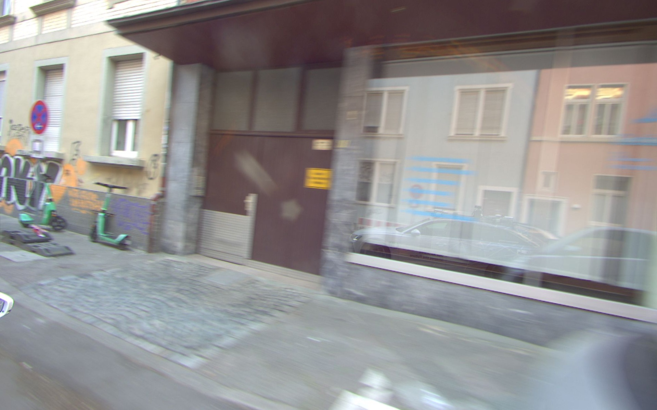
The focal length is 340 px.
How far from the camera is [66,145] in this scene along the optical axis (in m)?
7.92

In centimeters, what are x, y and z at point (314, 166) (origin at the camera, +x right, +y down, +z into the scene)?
(-25, -72, 534)

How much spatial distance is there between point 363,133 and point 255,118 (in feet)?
7.22

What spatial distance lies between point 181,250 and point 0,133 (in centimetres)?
828

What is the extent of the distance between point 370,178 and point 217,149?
304 cm

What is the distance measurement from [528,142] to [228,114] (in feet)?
16.1

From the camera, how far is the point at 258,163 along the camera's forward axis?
581 cm

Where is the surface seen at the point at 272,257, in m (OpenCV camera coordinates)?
(-0.96, 0.70, 5.66)

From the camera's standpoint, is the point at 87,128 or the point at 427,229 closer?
the point at 427,229

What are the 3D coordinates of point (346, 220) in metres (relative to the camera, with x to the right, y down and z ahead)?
(0.23, 0.09, 4.68)

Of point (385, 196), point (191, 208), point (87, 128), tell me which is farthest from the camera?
point (87, 128)

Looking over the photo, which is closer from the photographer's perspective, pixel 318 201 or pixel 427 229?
pixel 427 229

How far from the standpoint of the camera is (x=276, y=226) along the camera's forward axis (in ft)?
18.5

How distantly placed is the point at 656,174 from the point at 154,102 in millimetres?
7691

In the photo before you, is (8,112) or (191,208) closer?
(191,208)

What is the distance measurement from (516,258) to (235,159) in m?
4.67

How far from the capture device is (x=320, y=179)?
17.4 ft

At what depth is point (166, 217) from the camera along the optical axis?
6.33 meters

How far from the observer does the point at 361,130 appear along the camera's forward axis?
15.1ft

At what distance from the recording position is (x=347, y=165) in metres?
4.68

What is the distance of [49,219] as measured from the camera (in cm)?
737

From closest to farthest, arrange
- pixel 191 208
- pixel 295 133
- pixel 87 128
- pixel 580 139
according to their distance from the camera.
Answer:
pixel 580 139 → pixel 295 133 → pixel 191 208 → pixel 87 128

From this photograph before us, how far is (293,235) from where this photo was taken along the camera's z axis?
550cm
